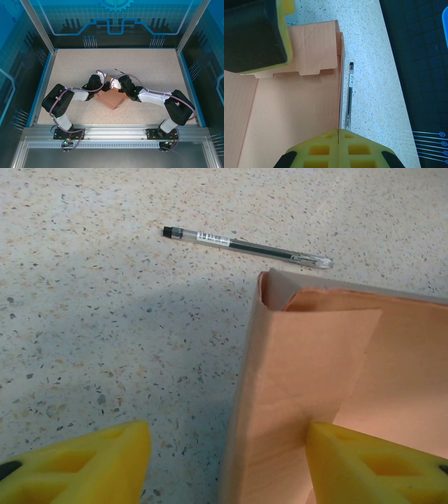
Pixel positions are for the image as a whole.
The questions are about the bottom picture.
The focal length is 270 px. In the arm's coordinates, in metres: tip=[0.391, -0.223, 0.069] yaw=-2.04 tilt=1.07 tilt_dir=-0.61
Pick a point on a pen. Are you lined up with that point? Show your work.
Pen: pixel (245, 246)
Going straight down, the gripper lands at: (227, 435)
Offset right in the image ≈ 0.025 m
Offset up in the image ≈ 0.161 m
Image right, in the arm's axes = (cos(yaw), sin(yaw)) = (cos(-2.04), sin(-2.04)) = (-0.452, -0.892)
Image up, in the arm's axes = (-sin(yaw), cos(yaw)) = (0.892, -0.452)
Move = offset right × image right + offset up × image up = 0.025 × (-0.452, -0.892) + 0.161 × (0.892, -0.452) = (0.132, -0.095) m
Goal = tip + move = (0.391, -0.223) + (0.132, -0.095) = (0.523, -0.318) m
Length of the move = √(0.132² + (-0.095)²) = 0.163 m
Lined up (within 0.02 m)? 0.163 ≥ 0.02, so no
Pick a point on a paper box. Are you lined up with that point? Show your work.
Paper box: pixel (308, 364)
Going straight down, the gripper lands at: (227, 435)
Offset right in the image ≈ 0.016 m
Offset up in the image ≈ 0.013 m
Image right, in the arm's axes = (cos(yaw), sin(yaw)) = (cos(-2.04), sin(-2.04)) = (-0.452, -0.892)
Image up, in the arm's axes = (-sin(yaw), cos(yaw)) = (0.892, -0.452)
Move = offset right × image right + offset up × image up = 0.016 × (-0.452, -0.892) + 0.013 × (0.892, -0.452) = (0.004, -0.020) m
Goal = tip + move = (0.391, -0.223) + (0.004, -0.020) = (0.395, -0.243) m
Length of the move = √(0.004² + (-0.020)²) = 0.02040 m
Lined up (within 0.02 m)? 0.02040 ≥ 0.02, so no
